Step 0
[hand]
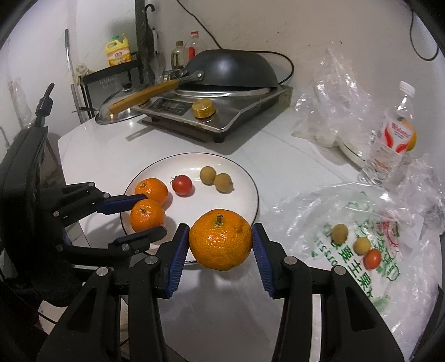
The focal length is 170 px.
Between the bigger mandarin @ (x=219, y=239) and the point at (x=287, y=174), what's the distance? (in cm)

22.5 cm

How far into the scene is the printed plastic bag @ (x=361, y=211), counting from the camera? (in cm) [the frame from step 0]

19.0 cm

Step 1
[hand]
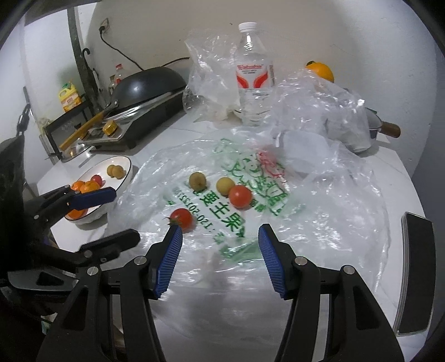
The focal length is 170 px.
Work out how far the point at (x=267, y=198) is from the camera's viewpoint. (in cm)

21.1 cm

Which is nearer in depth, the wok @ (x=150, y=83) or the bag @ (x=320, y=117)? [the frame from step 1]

The bag

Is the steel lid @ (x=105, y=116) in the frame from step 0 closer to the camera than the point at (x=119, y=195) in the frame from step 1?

No

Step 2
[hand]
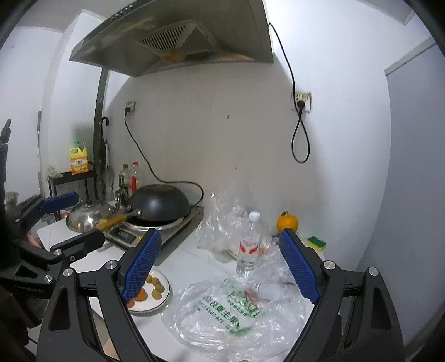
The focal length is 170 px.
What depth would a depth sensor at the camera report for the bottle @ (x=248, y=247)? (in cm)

46.6 cm

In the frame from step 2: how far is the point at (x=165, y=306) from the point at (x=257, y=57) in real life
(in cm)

99.5 cm

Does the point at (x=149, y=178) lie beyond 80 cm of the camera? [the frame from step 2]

Yes

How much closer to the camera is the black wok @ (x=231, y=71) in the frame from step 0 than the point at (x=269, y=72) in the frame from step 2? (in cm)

29.8 cm

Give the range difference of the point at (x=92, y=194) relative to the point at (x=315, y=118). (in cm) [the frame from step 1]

-3.3 cm

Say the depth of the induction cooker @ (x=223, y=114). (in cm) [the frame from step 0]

29.0 cm

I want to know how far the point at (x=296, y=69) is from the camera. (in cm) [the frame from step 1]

44.3 cm

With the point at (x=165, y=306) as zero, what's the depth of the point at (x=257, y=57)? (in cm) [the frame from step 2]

28.5 cm

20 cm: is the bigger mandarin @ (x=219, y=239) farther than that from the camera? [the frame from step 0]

No

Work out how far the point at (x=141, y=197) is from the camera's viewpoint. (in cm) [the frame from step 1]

22.3 cm

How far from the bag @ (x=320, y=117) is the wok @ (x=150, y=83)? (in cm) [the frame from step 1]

49.6 cm

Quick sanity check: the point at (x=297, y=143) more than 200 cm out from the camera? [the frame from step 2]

No

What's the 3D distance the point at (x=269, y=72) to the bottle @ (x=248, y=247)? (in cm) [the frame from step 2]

74.0 cm

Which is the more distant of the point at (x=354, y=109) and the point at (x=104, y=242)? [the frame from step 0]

The point at (x=354, y=109)

